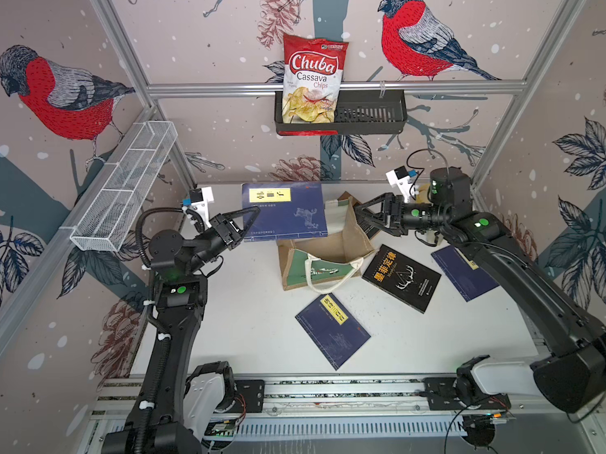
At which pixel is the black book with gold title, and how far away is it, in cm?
(411, 281), 93.5 cm
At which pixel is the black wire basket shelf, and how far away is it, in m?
(358, 111), 1.087 m
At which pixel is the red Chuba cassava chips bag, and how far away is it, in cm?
(311, 86), 86.3 cm
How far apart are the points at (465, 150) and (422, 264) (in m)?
0.510
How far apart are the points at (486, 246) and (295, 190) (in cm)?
39.6
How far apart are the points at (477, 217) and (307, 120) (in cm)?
54.7
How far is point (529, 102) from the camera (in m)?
0.964
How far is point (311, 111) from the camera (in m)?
0.878
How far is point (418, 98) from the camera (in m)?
1.012
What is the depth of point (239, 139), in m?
1.131
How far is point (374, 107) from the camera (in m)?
0.965
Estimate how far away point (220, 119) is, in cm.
106.4
